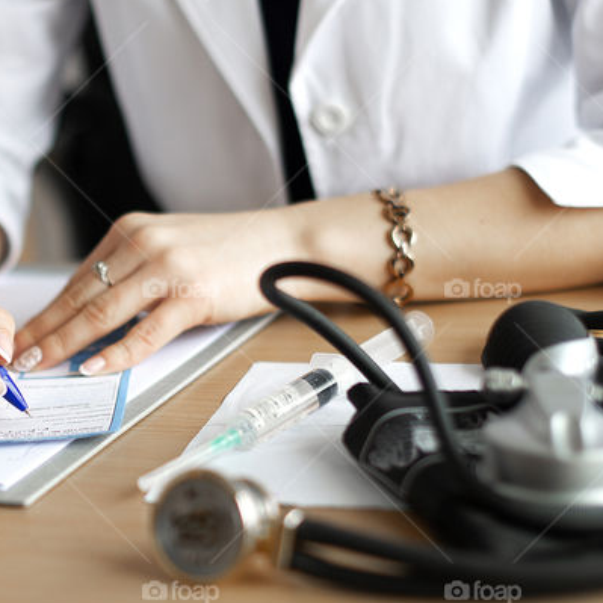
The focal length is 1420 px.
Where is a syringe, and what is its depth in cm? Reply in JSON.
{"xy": [287, 402], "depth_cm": 60.1}
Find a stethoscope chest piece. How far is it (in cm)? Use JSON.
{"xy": [215, 525], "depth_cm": 48.8}
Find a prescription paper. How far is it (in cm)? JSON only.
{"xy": [15, 426], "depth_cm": 63.3}
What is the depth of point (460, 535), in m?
0.484
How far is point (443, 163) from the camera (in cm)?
89.6
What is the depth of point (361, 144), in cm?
89.2
